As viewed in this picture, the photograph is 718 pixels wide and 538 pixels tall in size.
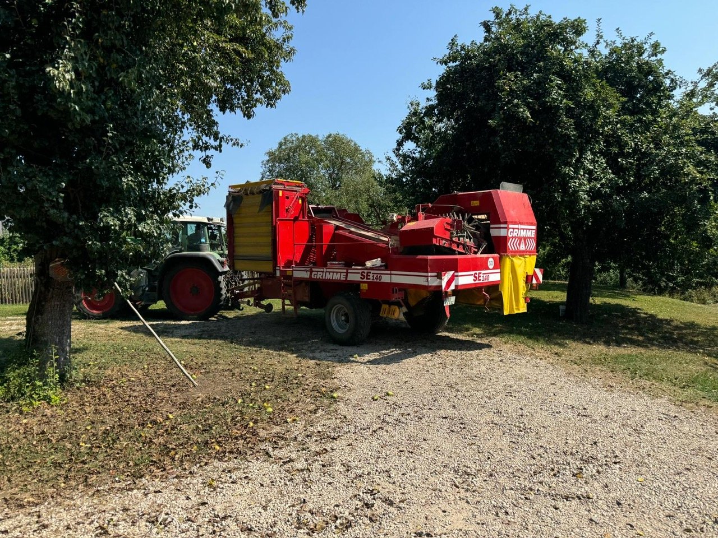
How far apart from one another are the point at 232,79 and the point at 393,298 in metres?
5.07

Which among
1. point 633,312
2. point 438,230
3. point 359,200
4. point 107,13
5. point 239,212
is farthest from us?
point 359,200

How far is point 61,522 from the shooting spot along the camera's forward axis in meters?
3.27

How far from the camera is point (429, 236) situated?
7617 millimetres

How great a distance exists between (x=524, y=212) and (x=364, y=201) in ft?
85.0

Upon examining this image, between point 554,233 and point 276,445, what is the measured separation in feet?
32.4

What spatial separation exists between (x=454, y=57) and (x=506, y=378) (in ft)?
25.7

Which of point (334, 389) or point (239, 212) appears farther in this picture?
point (239, 212)

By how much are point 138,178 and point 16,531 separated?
130 inches

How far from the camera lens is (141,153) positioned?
17.6ft

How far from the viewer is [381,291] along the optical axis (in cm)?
804

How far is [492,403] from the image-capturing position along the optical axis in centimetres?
562

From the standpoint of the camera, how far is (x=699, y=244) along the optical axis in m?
10.9

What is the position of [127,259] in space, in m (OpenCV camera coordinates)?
(-2.50, -0.11, 5.49)

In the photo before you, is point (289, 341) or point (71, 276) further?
point (289, 341)

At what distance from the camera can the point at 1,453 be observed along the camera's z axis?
164 inches

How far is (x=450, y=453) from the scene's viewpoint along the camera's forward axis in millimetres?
4344

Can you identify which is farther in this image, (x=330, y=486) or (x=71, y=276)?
(x=71, y=276)

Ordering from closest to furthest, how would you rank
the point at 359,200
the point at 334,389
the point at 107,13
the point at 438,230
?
the point at 107,13
the point at 334,389
the point at 438,230
the point at 359,200

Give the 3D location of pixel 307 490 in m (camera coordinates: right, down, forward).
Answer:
(-0.38, 1.61, 3.70)

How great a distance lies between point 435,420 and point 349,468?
4.48 feet

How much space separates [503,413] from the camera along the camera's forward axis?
530 centimetres

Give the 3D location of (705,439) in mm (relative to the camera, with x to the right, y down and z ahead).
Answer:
(3214, 1580, 4723)
